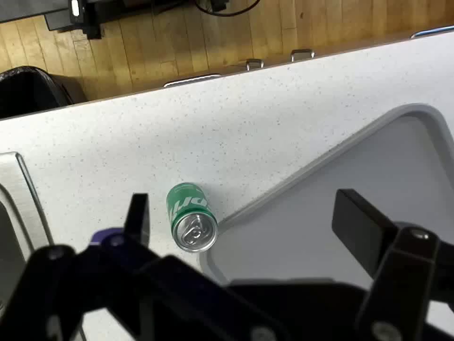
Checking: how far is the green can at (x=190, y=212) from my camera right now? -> Its depth is about 16.5 in.
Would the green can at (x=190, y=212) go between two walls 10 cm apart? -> yes
